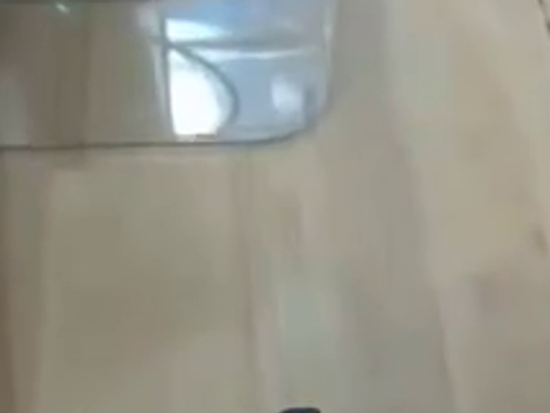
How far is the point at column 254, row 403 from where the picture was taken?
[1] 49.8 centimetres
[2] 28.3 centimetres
2
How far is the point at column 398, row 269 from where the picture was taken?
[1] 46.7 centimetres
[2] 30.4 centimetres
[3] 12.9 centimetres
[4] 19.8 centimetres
2
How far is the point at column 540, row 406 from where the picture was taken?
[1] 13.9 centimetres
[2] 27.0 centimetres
2
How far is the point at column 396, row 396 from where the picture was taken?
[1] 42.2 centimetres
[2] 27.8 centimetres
2
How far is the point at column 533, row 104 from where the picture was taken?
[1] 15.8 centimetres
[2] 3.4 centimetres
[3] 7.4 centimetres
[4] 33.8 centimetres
4
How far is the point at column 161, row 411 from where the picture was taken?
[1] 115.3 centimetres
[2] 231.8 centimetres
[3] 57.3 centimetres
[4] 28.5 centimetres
4
